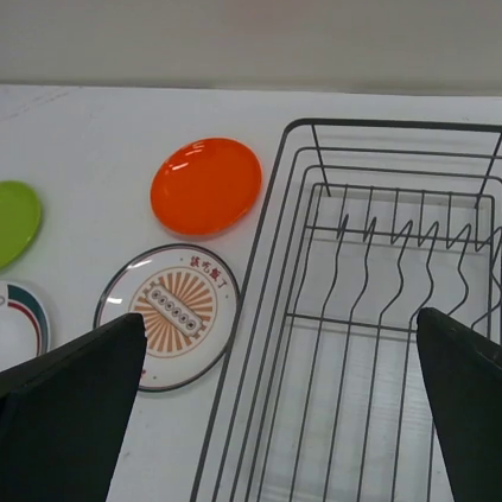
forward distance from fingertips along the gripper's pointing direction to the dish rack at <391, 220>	31.2 cm
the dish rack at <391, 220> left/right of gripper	right
